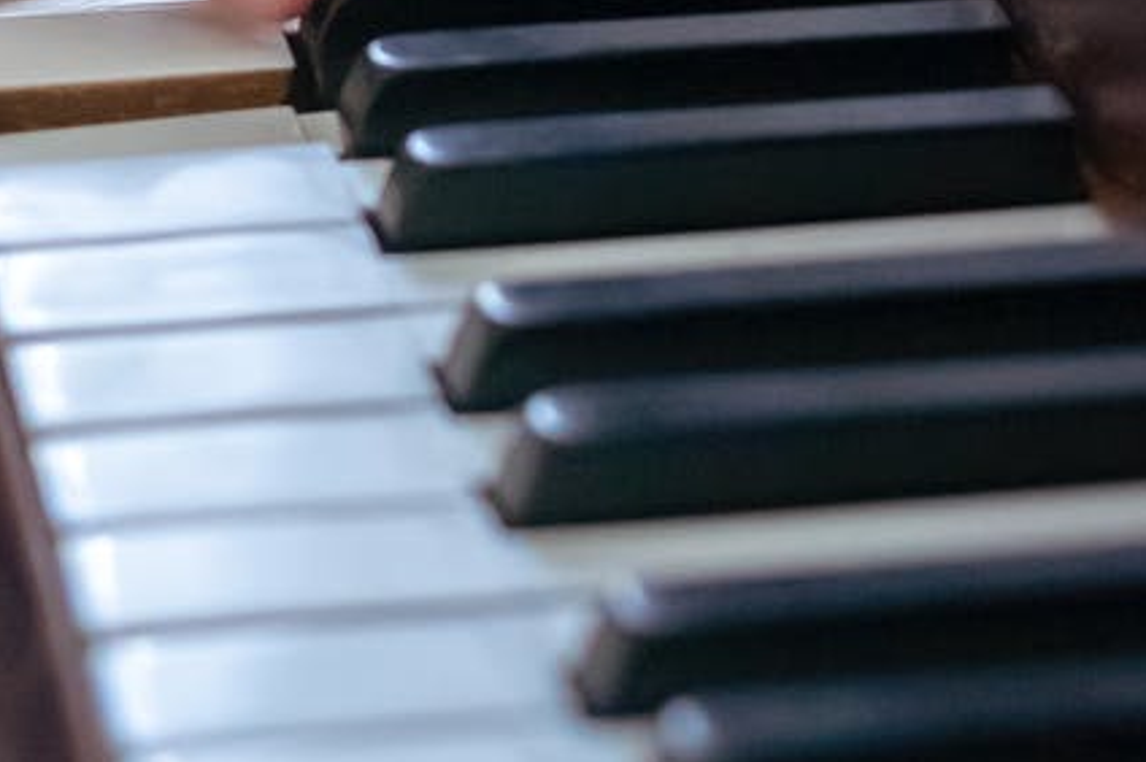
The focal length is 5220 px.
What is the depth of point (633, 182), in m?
0.630
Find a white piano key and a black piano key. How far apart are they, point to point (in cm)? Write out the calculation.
White piano key: at (436, 282), depth ≈ 62.5 cm
Black piano key: at (877, 425), depth ≈ 59.1 cm
Offset in the image plane ≈ 5.0 cm
Depth offset = 62.5 - 59.1 = 3.4 cm
Distance = √(offset in the image plane² + depth offset²) = √(5.0² + 3.4²) = 6.0 cm
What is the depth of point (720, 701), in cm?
55.7
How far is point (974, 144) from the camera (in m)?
0.639
